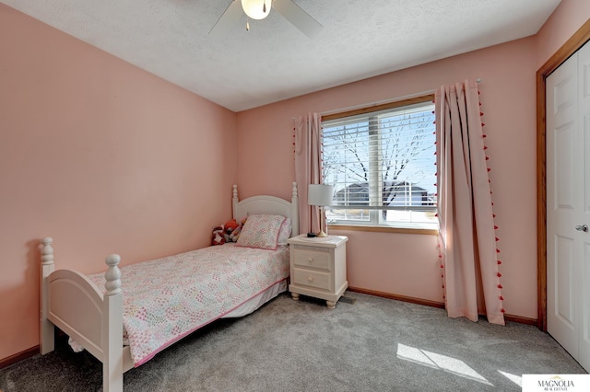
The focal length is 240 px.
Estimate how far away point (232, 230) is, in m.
3.271
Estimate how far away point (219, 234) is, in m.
3.207
